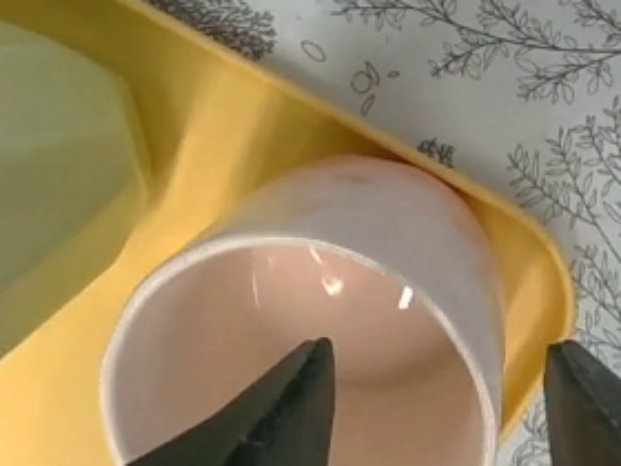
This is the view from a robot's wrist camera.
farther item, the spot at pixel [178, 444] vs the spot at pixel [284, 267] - the spot at pixel [284, 267]
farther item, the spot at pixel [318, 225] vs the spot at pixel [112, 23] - the spot at pixel [112, 23]
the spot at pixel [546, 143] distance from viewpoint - 24.7cm
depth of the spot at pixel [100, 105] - 23.5cm
